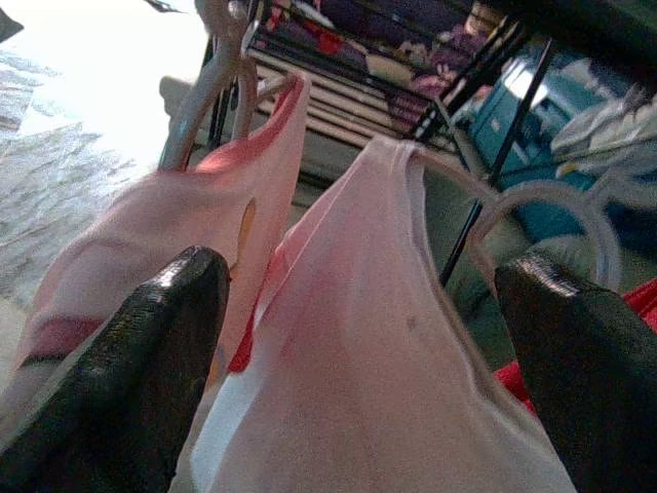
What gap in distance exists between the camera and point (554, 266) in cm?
8.7

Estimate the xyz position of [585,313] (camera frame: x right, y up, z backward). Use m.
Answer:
(0.044, -0.012, -0.071)

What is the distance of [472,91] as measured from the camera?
3.246 ft

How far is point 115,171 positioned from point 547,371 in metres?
1.256

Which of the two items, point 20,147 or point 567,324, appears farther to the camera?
point 20,147

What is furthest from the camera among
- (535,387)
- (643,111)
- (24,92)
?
(24,92)

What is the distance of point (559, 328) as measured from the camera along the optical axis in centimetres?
7.6

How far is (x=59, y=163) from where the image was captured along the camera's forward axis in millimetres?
1086

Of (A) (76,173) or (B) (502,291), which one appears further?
(A) (76,173)

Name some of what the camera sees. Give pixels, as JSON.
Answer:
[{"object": "white hanger", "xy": [554, 205]}]

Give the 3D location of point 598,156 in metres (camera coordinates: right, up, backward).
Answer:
(0.521, 0.163, -0.793)

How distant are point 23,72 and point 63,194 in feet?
1.942

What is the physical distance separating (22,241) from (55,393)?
3.418ft

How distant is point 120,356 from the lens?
6.1 cm

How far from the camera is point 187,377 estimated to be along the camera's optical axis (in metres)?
0.080

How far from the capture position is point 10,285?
2.685ft

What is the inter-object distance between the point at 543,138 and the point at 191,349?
102.3 centimetres

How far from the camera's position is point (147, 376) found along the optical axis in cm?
6.2
